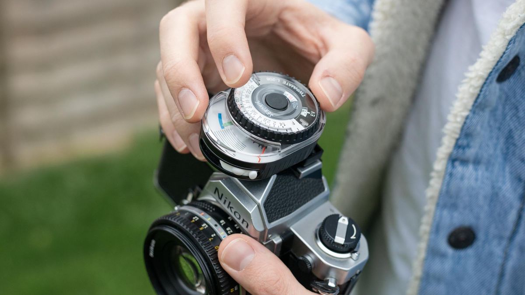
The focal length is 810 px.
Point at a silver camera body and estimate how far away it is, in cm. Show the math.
Location: (293, 222)
Opposite edges: (213, 174), (361, 268)
Span in pixels = √((361 − 213)² + (268 − 174)²) = 175 px
Physical span ≈ 8.2 cm
Distance = focal length × physical span / span in pixels = 810 × 8.2 / 175 = 38.0 cm
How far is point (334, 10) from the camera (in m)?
0.435
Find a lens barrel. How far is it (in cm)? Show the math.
Location: (189, 251)
Opposite edges: (180, 294), (200, 201)
Span in pixels = √((200 − 180)² + (294 − 201)²) = 95 px
Physical span ≈ 4.6 cm
Distance = focal length × physical span / span in pixels = 810 × 4.6 / 95 = 39.2 cm
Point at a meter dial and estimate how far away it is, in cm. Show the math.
Location: (260, 126)
Opposite edges: (200, 149), (318, 104)
Span in pixels = √((318 − 200)² + (149 − 104)²) = 126 px
Physical span ≈ 5.7 cm
Distance = focal length × physical span / span in pixels = 810 × 5.7 / 126 = 36.6 cm
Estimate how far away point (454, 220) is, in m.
0.401
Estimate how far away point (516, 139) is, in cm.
39.6
